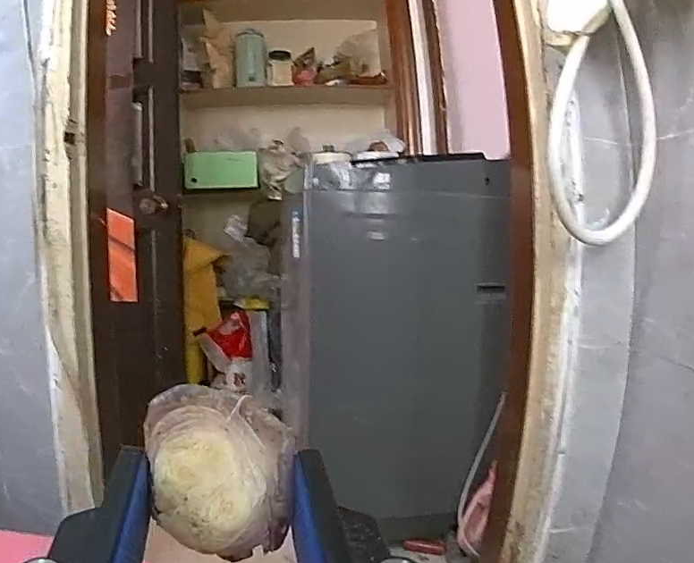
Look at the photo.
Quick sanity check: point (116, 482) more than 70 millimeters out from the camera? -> Yes.
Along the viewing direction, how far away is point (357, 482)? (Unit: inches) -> 43 inches from the camera.
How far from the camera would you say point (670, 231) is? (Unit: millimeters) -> It's about 639 millimeters away.
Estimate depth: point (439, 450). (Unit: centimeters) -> The depth is 112 centimeters.
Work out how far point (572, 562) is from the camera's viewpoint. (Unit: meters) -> Point (572, 562) sits about 0.77 meters away.
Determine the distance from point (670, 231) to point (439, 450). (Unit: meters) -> I'd say 0.68 meters.
